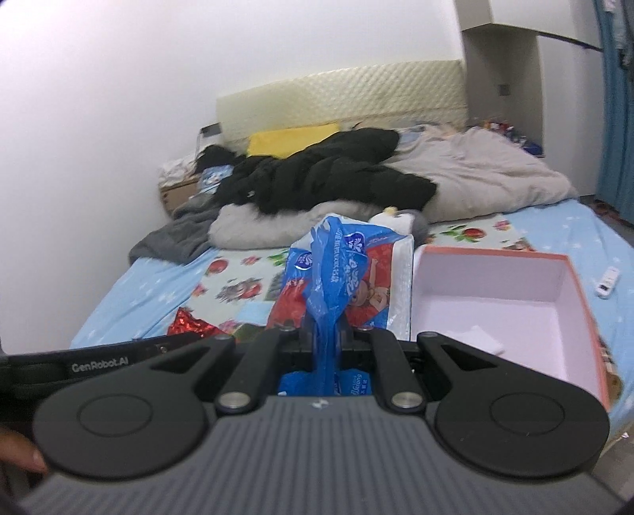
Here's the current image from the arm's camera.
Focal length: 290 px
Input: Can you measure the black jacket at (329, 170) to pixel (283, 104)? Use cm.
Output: Roughly 131.2 cm.
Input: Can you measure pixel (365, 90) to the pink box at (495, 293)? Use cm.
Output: Roughly 175.6 cm.
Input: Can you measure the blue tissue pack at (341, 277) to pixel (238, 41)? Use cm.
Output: Roughly 231.4 cm.
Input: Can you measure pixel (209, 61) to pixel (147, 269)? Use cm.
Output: Roughly 175.9 cm.
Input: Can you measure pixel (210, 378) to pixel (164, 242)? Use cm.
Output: Roughly 109.7 cm.
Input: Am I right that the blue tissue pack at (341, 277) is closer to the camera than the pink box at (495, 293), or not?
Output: Yes.
